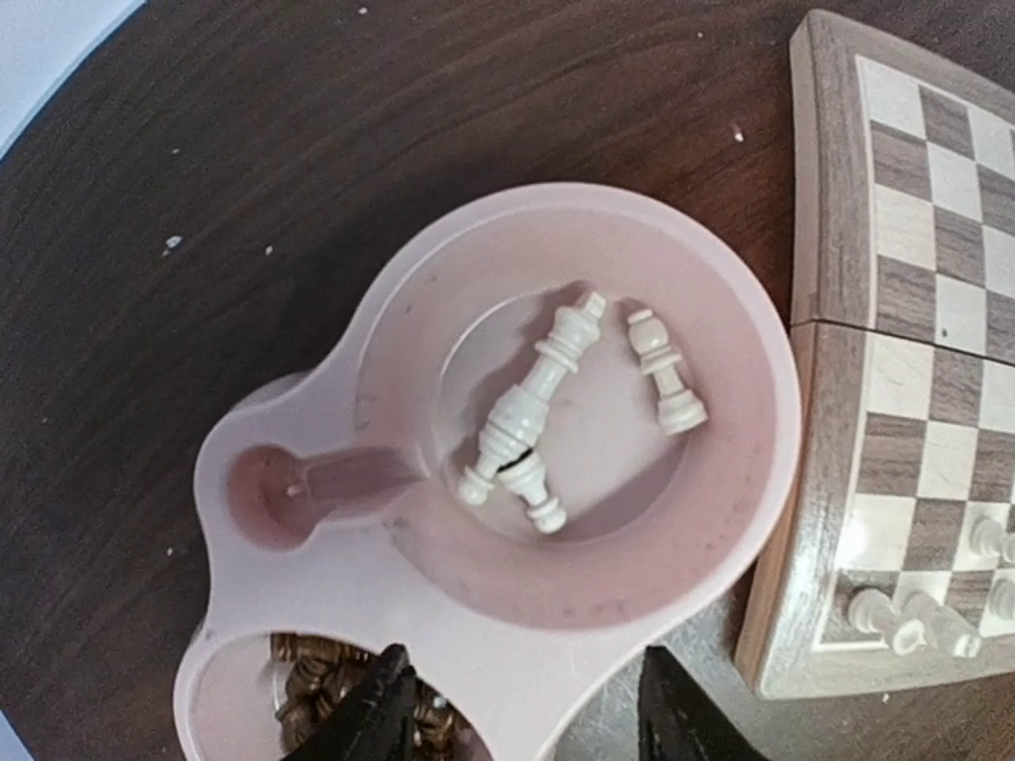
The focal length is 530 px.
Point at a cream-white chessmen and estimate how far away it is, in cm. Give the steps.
Location: (682, 413)
Edges: (632, 314), (688, 428)
Size in pixels = sqrt((688 - 632)^2 + (428 - 314)^2) = 127 px
Real size: about 4.2 cm
Depth = focal length * real size / size in pixels = 530 * 4.2 / 127 = 17.5 cm
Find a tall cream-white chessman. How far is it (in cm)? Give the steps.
Location: (516, 420)
Edges: (467, 503), (594, 291)
Size in pixels = sqrt((594 - 467)^2 + (503 - 291)^2) = 247 px
Real size: about 8.2 cm
Depth = focal length * real size / size in pixels = 530 * 8.2 / 247 = 17.6 cm
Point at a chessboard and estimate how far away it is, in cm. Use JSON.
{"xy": [904, 281], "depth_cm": 16.3}
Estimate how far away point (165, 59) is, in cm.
20.5
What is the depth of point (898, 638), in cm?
13.5
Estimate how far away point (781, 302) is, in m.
0.191
